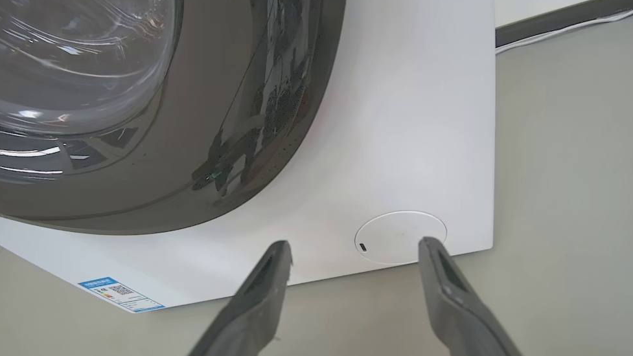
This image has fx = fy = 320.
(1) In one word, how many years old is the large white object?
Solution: Unknown
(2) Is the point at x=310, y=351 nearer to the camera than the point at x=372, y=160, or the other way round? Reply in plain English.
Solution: The nearer to the camera, of the point at x=372, y=160 and the point at x=310, y=351, is the point at x=372, y=160.
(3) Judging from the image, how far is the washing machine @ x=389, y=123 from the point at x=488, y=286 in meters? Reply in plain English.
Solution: The washing machine @ x=389, y=123 and the point at x=488, y=286 sit about 0.276 m from each other.
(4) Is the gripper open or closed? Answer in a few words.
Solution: It is open.
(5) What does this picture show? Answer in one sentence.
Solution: The lower part of a white front-loading washing machine with a dark round door stands on a plain floor, with two dark gripper fingers in the foreground.
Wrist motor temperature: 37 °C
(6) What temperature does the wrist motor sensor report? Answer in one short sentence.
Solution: The wrist motor is at 37 °C.
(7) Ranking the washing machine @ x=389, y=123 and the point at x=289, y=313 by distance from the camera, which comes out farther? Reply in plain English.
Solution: When the washing machine @ x=389, y=123 and the point at x=289, y=313 are compared by camera distance, the farther is the point at x=289, y=313.
